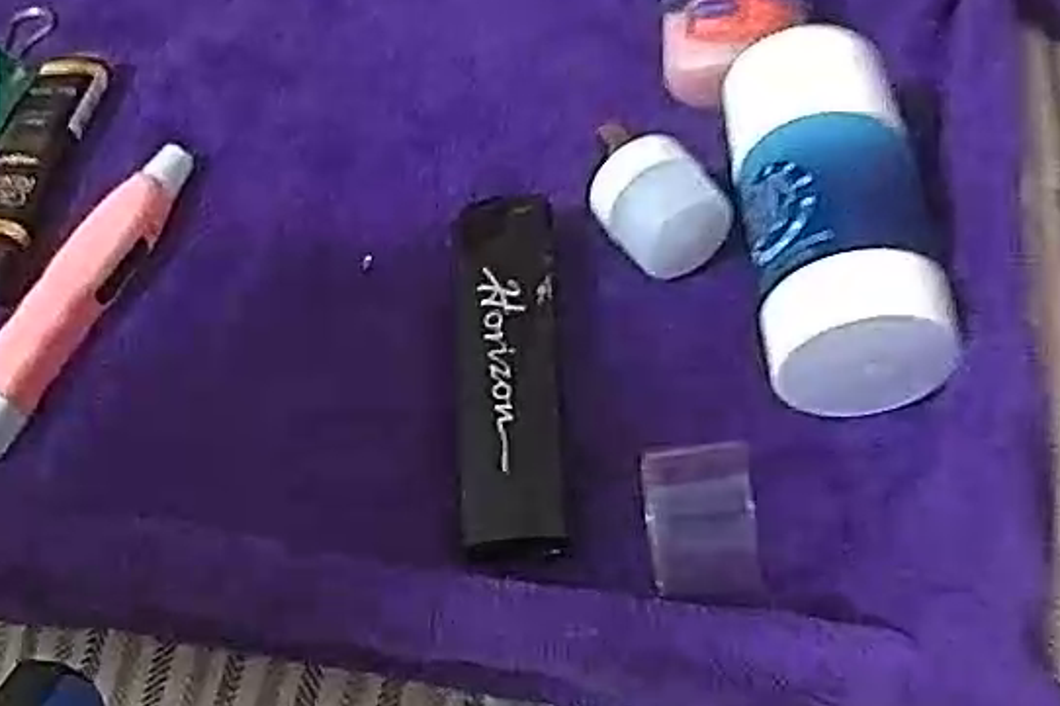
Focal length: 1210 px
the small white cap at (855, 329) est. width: 1.4 inches
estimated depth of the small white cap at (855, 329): 8.1 inches
